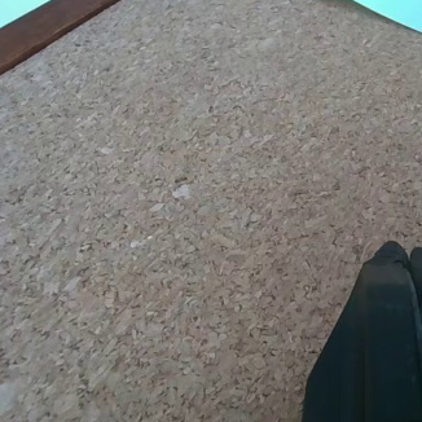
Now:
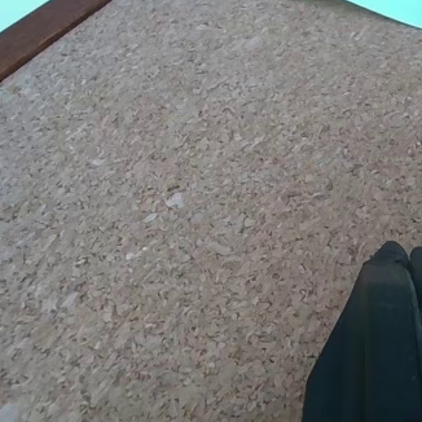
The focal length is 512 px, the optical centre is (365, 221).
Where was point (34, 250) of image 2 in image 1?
[38, 233]
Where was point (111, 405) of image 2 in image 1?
[109, 390]
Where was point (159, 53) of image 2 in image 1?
[173, 49]
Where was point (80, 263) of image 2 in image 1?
[84, 248]
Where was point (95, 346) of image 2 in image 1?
[95, 331]
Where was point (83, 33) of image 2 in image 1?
[98, 25]
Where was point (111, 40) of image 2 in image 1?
[126, 34]
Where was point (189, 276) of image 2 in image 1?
[193, 266]
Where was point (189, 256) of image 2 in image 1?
[194, 247]
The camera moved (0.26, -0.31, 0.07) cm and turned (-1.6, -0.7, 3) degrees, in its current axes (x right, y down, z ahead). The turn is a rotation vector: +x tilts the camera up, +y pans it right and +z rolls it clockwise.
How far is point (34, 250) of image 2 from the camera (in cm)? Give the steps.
In image 1: (38, 233)
Lens distortion: too large to triangulate
Depth by eye ≈ 11.2 cm
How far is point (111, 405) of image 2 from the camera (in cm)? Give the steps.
In image 1: (109, 390)
Lens distortion: small
Without the rotation = (109, 390) rotated by (1.6, 0.7, -3) degrees = (128, 386)
Shift in y = 386 - 405 = -19 px
Pixels from centre = 386 - 221 = 165 px
Depth = (focal length × move down - pixels from centre × move ahead) / shift = (512 × (-0.31) - 165 × 0.07) / (-19) = (-158.72 - 11.55) / (-19) = -170.27 / (-19) = 9.0 cm
